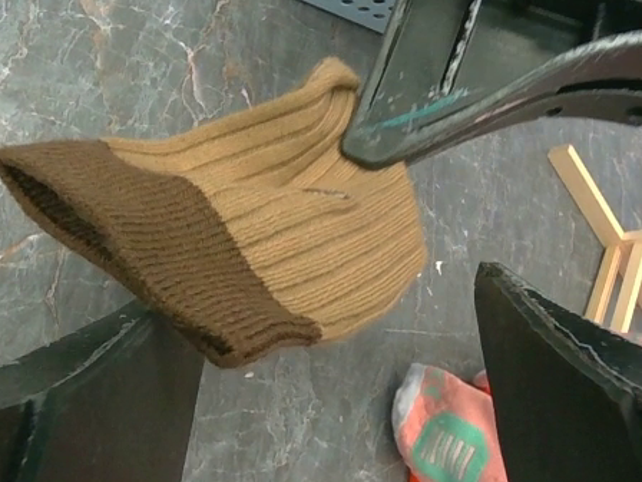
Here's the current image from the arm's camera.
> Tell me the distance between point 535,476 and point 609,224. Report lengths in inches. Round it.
23in.
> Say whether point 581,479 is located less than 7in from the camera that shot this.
Yes.
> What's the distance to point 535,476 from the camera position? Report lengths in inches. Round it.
4in.
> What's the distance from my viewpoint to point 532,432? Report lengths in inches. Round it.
4in.
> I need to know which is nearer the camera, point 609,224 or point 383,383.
Point 383,383.
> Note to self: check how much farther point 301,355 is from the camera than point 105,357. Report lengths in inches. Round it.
12in.
